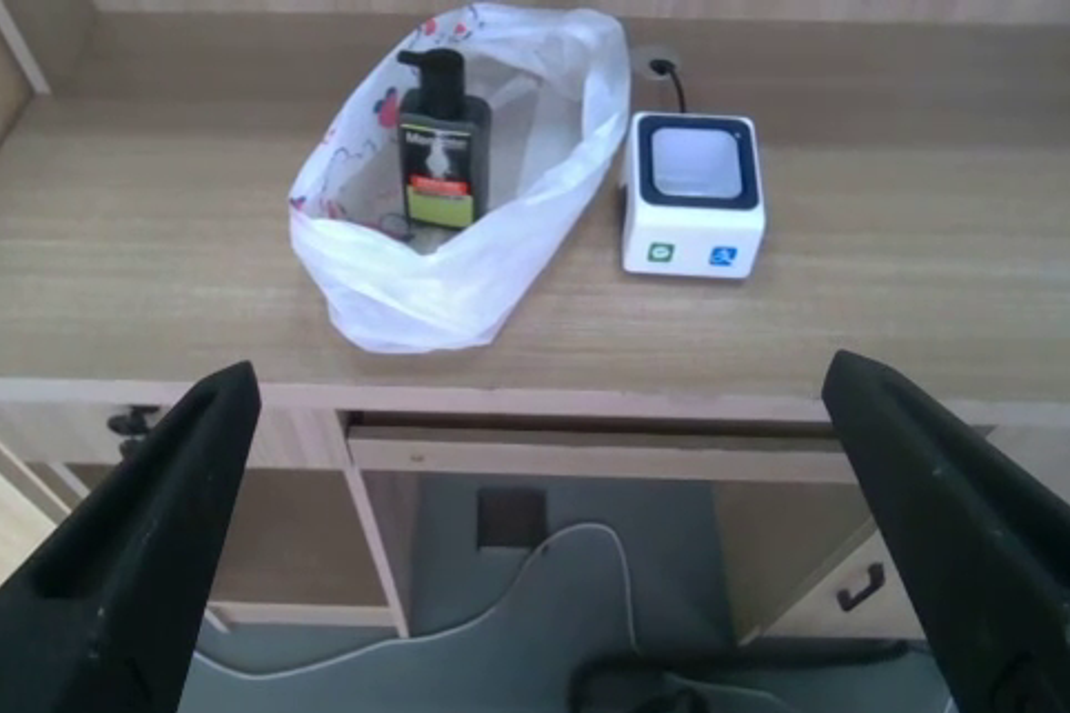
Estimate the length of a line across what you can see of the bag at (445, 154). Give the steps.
Physical size ≈ 16.9 cm
Endpoints: (355, 91), (564, 238)
Apparent size = √((564 − 355)² + (238 − 91)²) = 256 px
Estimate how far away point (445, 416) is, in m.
0.560
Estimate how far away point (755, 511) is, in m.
0.996
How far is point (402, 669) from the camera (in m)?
1.050
